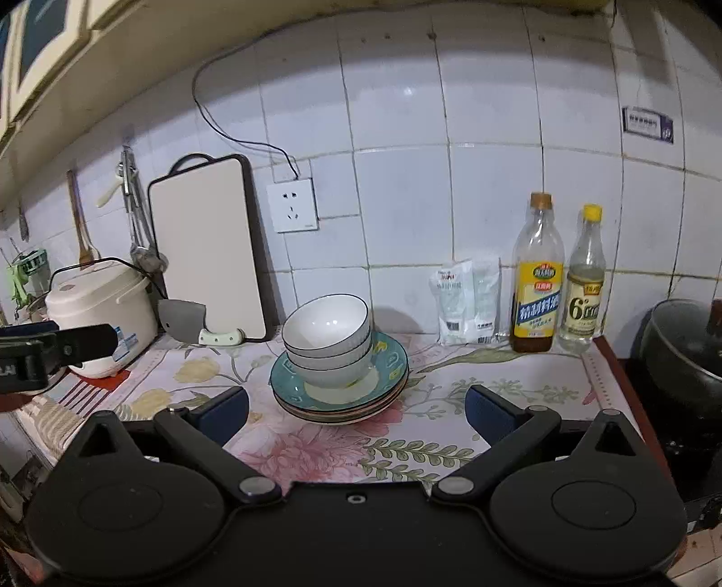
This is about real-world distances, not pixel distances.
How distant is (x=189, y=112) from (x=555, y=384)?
2.654ft

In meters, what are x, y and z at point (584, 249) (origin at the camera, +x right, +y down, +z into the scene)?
(0.358, -0.102, 0.433)

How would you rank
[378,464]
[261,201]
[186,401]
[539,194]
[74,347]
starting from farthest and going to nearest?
[261,201]
[186,401]
[539,194]
[378,464]
[74,347]

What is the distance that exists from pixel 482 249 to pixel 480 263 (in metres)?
0.028

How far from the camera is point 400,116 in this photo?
45.2 cm

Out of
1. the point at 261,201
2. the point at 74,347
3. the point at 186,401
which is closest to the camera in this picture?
the point at 74,347

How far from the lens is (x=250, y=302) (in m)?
0.628

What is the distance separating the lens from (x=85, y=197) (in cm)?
68.0

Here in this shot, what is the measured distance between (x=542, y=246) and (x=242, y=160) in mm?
520

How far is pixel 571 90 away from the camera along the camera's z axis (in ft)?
1.151

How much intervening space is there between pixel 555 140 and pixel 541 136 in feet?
0.080

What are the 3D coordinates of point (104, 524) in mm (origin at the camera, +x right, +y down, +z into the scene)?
(-43, 36, 36)

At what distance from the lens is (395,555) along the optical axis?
0.042 meters

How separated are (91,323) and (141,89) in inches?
19.99

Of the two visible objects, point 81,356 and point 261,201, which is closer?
point 81,356

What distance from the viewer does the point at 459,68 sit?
390 millimetres

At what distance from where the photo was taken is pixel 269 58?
0.441 meters

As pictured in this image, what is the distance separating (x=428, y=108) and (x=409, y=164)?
9.8 centimetres

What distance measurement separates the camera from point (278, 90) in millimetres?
468

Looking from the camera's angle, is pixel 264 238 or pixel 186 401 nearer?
pixel 186 401

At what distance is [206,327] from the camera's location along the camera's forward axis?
679 mm

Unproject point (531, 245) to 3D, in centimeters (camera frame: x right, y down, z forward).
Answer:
(26.2, -10.2, 44.7)

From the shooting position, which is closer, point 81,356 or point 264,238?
point 81,356
